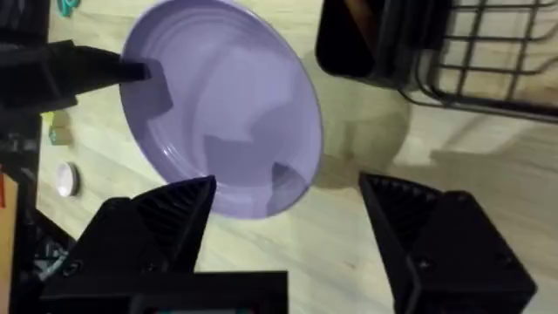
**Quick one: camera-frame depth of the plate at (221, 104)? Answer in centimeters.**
25.4 cm.

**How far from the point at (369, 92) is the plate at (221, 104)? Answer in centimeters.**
18.6 cm.

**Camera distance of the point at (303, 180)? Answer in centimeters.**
22.5 cm.

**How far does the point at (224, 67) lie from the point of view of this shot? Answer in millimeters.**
237 mm.

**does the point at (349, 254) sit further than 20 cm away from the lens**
Yes.

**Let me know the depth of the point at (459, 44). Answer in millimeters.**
313 mm.

